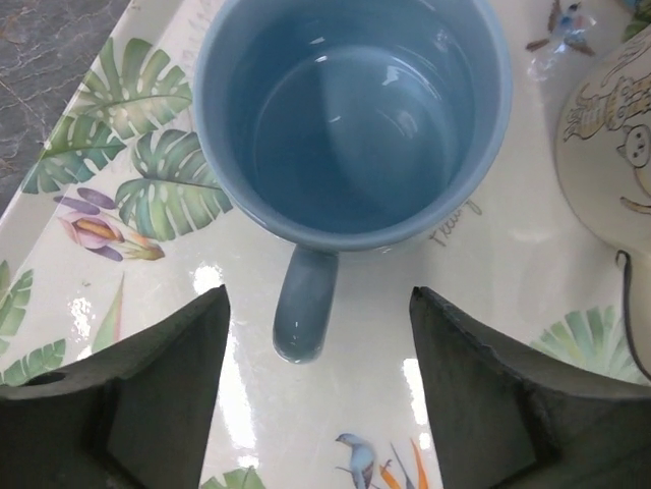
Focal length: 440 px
(1) What's the z-distance of point (x=551, y=316) from the camera?
Solution: 0.204 meters
(2) Depth of point (x=72, y=287) from the viewer?
Solution: 0.223 meters
(3) is point (x=66, y=296) closer than 0.09 meters to the camera
True or false?
Solution: False
(4) What distance is point (x=558, y=150) from the camera at?
Solution: 0.198 meters
